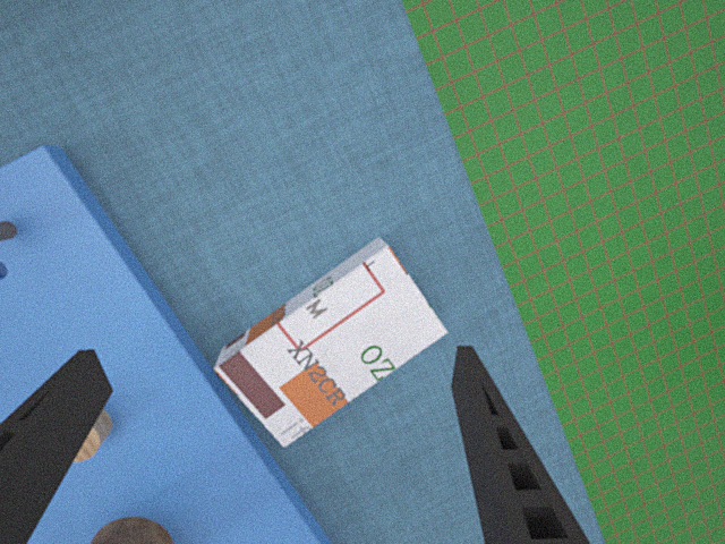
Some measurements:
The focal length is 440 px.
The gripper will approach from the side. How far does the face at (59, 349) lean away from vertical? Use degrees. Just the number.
90
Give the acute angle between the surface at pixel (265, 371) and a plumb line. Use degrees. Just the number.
90
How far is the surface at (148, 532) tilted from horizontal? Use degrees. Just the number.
90
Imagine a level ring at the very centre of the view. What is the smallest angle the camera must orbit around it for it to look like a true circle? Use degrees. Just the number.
15
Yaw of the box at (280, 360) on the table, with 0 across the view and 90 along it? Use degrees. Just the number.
35
